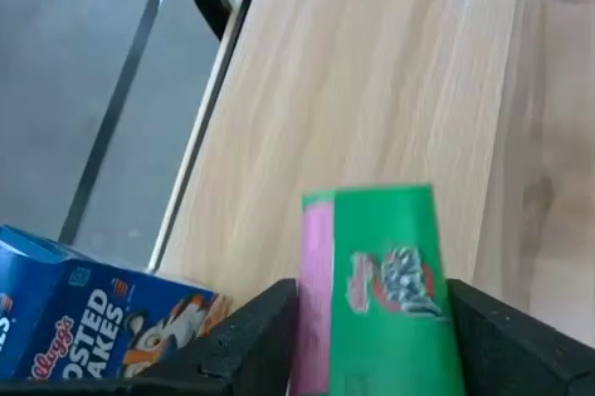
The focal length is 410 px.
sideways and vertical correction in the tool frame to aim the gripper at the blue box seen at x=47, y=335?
10.9 centimeters to the left / 2.8 centimeters down
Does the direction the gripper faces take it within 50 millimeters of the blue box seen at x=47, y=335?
no
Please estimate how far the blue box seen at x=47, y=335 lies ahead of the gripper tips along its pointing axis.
2.1 centimeters
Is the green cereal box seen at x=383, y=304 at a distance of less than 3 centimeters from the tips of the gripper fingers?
yes
